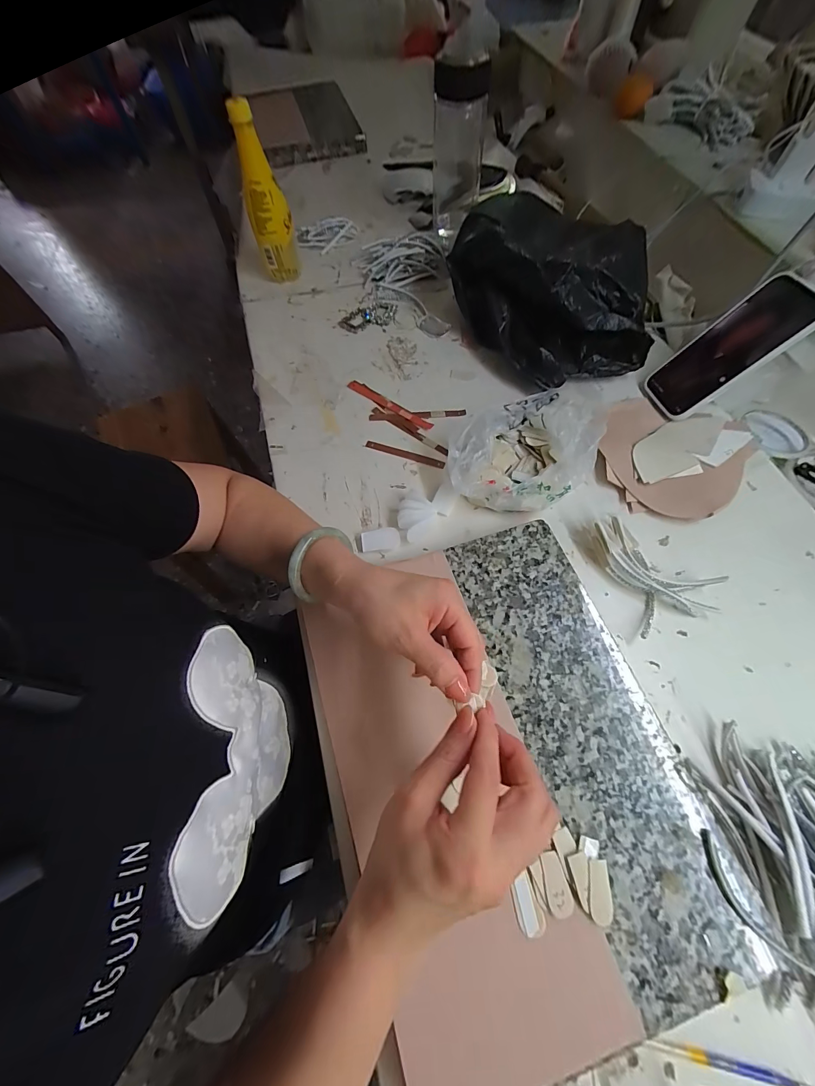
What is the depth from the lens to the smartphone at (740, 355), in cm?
45.7
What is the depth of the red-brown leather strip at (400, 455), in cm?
48.9
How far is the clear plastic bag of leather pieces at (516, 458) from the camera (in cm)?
44.6
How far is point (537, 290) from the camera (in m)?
0.480
